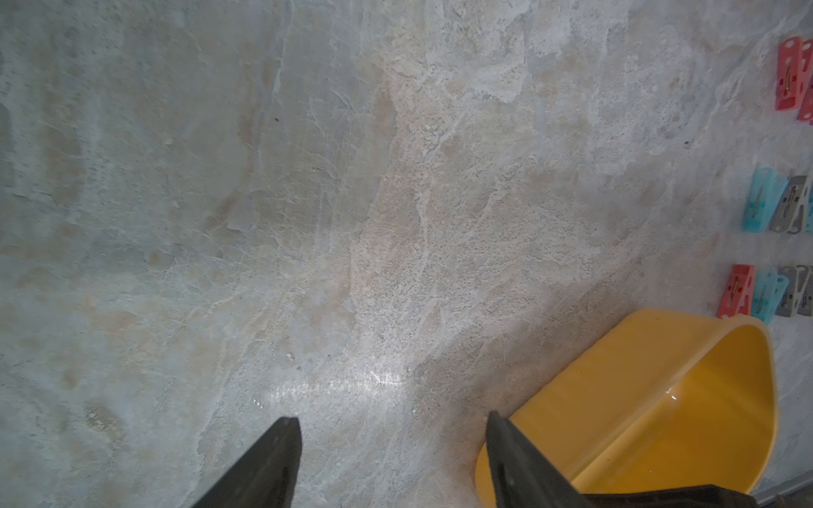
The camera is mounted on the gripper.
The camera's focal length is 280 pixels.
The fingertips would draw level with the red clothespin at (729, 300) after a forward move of 182mm.
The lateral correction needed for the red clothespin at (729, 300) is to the right.
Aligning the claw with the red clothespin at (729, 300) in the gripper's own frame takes 342mm to the right and 75mm down.
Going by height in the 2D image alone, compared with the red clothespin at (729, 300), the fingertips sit lower.
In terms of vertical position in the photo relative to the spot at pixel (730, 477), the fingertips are further up.
